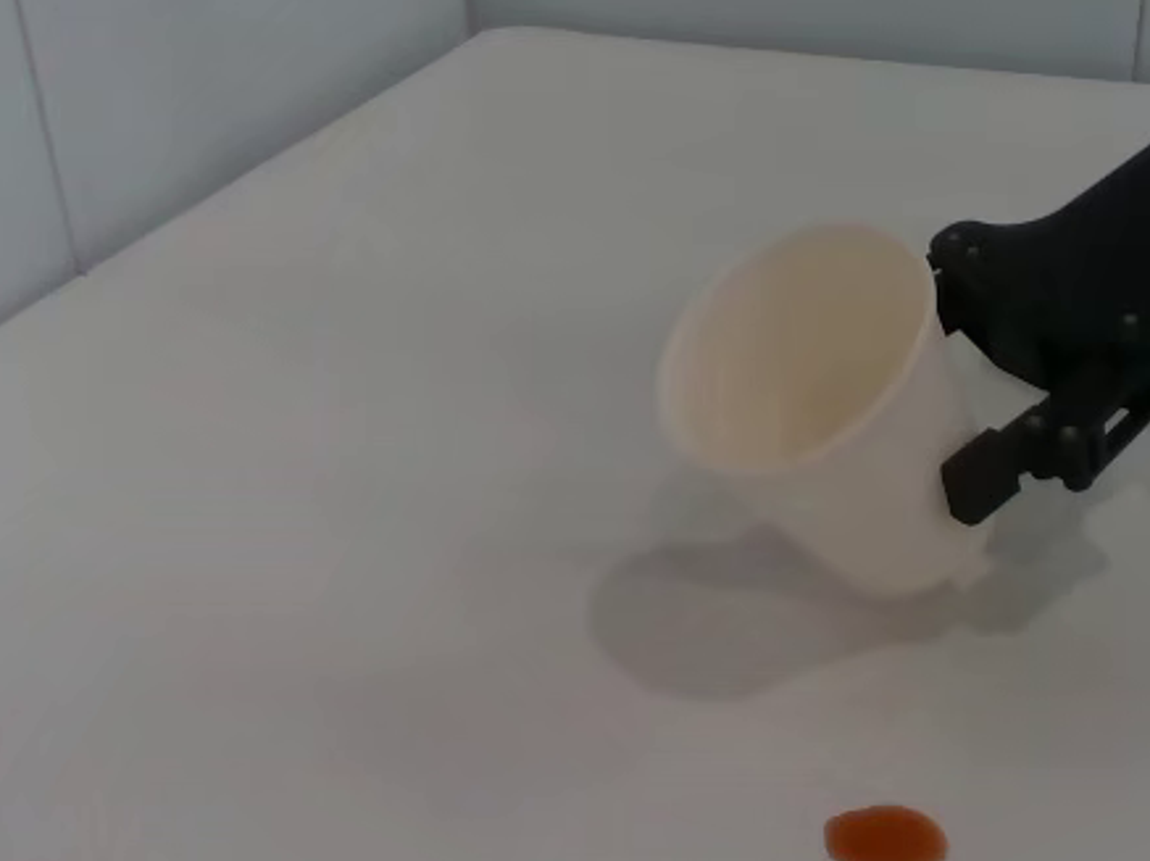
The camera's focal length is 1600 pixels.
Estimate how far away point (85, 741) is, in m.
0.38
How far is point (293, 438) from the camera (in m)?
0.52
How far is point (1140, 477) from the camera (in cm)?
51.2
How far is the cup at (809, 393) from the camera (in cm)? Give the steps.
True span ≈ 9.7 cm
Endpoints: (764, 249), (873, 593)
Span in pixels = √((873 − 764)² + (593 − 249)²) = 361 px
Distance = focal length × true span / span in pixels = 1600 × 9.7 / 361 = 43.0 cm
